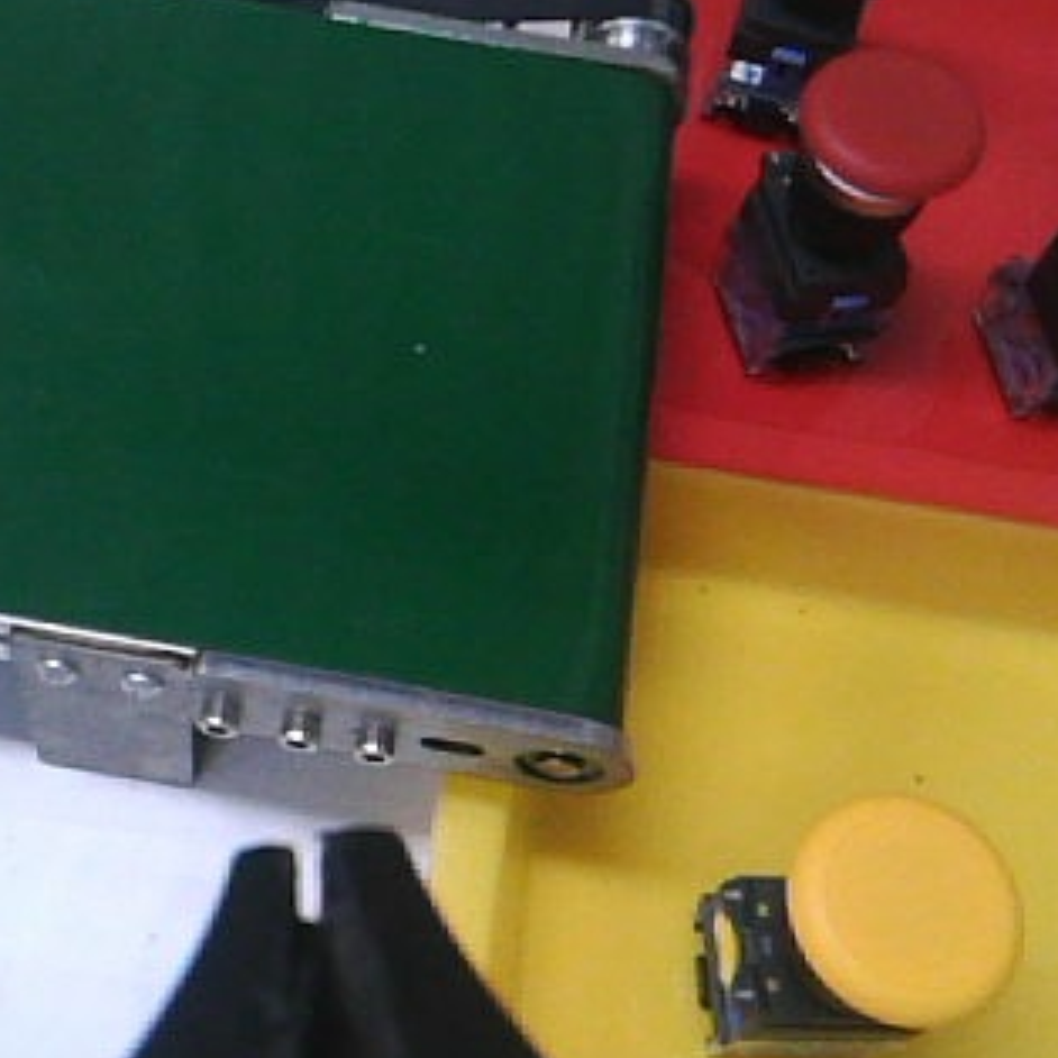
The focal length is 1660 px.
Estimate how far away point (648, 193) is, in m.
0.343
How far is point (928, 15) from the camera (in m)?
0.458
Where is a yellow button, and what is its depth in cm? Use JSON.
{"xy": [901, 901], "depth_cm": 27.1}
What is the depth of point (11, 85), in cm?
34.5
